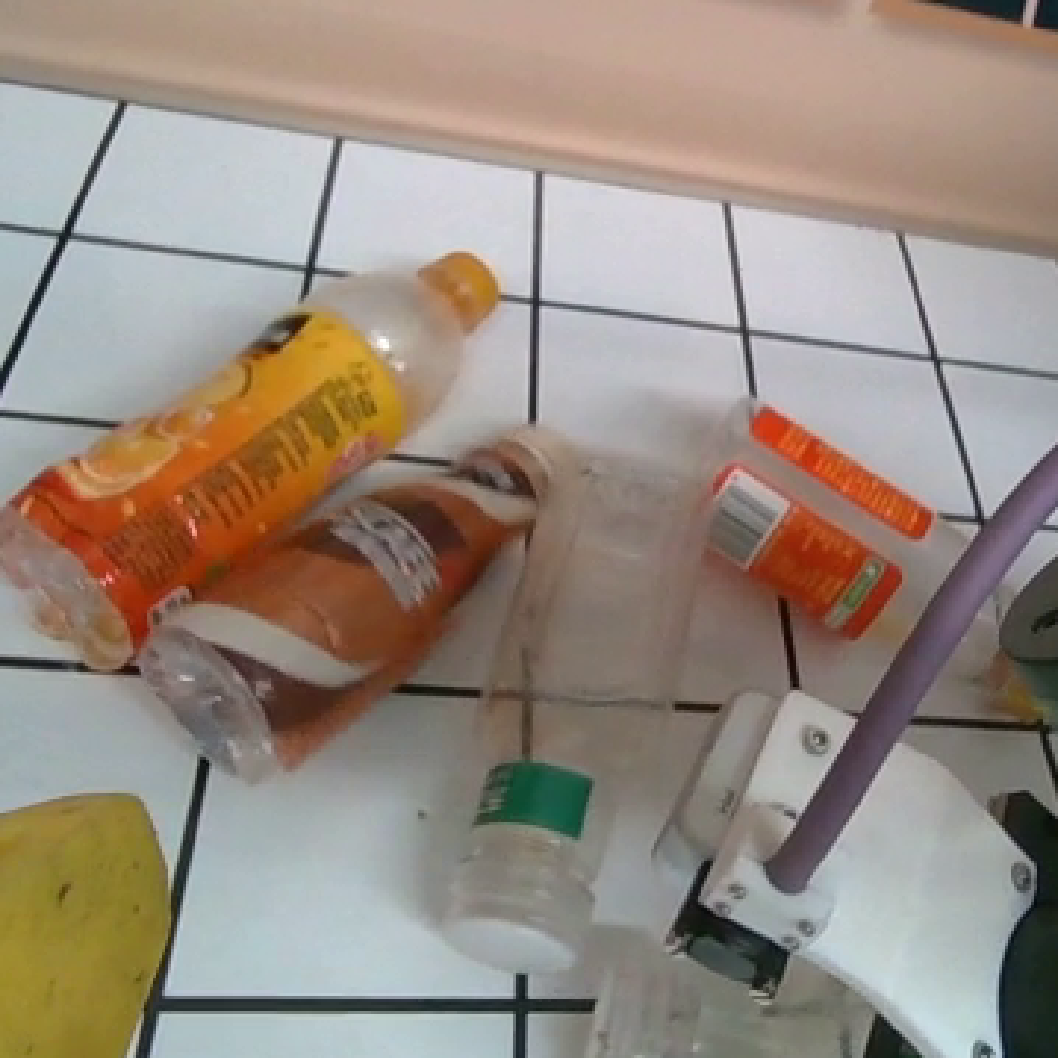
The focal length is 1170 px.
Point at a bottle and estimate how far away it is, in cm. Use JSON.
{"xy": [128, 526], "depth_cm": 34.1}
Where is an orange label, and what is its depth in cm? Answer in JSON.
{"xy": [776, 431], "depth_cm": 43.2}
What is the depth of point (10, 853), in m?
0.079
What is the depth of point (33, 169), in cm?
50.7
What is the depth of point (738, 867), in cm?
21.8
